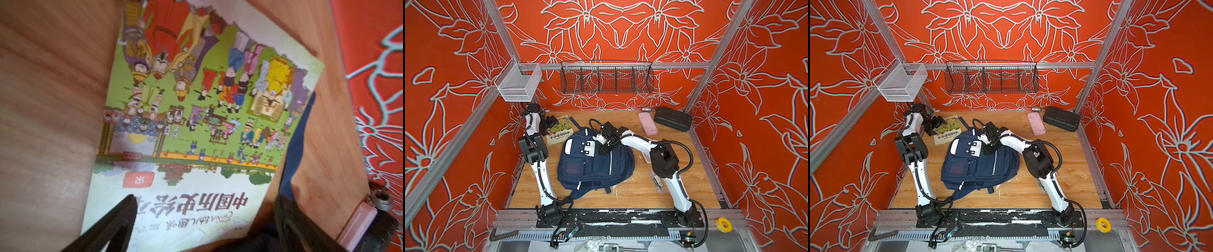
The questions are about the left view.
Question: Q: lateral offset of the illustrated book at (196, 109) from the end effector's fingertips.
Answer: 5 mm to the left.

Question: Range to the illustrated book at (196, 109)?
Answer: 117 mm.

